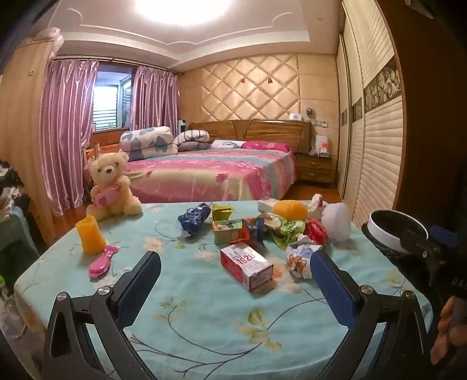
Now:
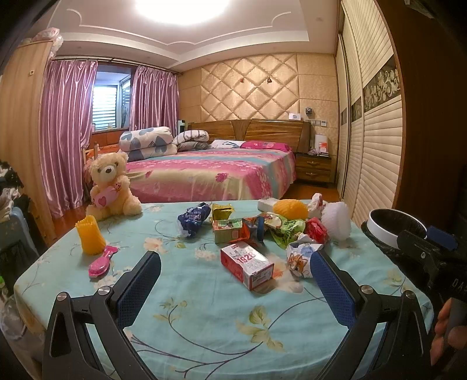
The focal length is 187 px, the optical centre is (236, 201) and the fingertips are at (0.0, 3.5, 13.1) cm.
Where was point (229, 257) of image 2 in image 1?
[228, 258]
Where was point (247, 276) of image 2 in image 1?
[246, 277]
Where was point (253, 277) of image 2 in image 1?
[252, 278]
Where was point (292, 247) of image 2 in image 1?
[292, 248]
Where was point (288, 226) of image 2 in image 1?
[288, 227]
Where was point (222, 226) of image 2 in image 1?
[222, 226]
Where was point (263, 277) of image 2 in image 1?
[262, 278]
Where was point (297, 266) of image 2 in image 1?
[297, 267]
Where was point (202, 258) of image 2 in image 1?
[201, 259]
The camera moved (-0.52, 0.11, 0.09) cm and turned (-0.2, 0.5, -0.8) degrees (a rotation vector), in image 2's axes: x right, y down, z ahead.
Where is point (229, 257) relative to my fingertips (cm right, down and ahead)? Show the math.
In image 1: (228, 258)
Lens distortion: small
Corrected for the turn = (228, 258) rotated by (0.2, -0.5, 0.8) degrees = (226, 257)
Disparity in x = 226 - 229 = -3 px, too small to triangulate
Estimated depth ≈ 28.4 cm
Right of the camera ≈ -1.1 cm
Down from the camera ≈ 8.7 cm
Offset = (right, down, depth) - fingertips = (-1.1, 8.7, 28.4) - (0.0, 3.5, 13.1) = (-1.1, 5.2, 15.3) cm
Between the fingers? no
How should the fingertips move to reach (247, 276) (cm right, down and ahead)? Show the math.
In image 1: (246, 277)
Lens distortion: small
Corrected for the turn = (246, 277) rotated by (0.2, -0.5, 0.8) degrees = (243, 276)
Disparity in x = 243 - 247 = -4 px, too small to triangulate
Estimated depth ≈ 24.8 cm
Right of the camera ≈ 1.6 cm
Down from the camera ≈ 10.6 cm
Offset = (right, down, depth) - fingertips = (1.6, 10.6, 24.8) - (0.0, 3.5, 13.1) = (1.6, 7.1, 11.7) cm
Between the fingers? no
